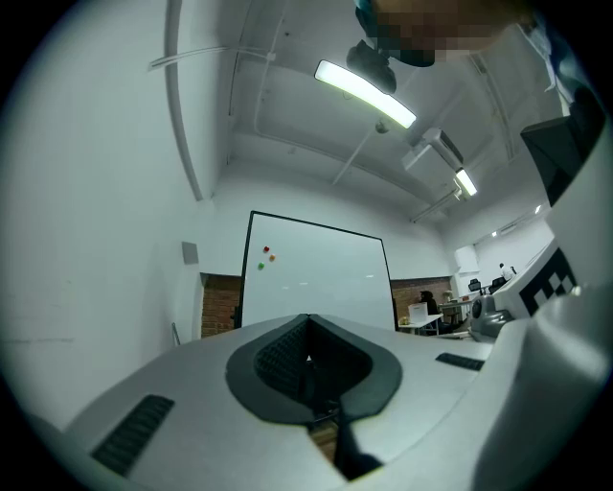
1. Which sits further from the lens, the point at x=307, y=198 or the whiteboard at x=317, y=279?
point at x=307, y=198
2. Distance of the point at x=309, y=169 from the lens? Use metres. Leave out the unit.
2.10
3. Under 4.5 meters from the camera, the point at x=398, y=290? Answer yes or no.
yes
4. Please tell me the depth of the point at x=181, y=245 as seen from the camera. Use metres. Leave out the unit.
1.03
5. Looking from the camera, how much further away is the point at x=405, y=276 than the point at x=385, y=276? Use metres. Leave out the unit.
1.08
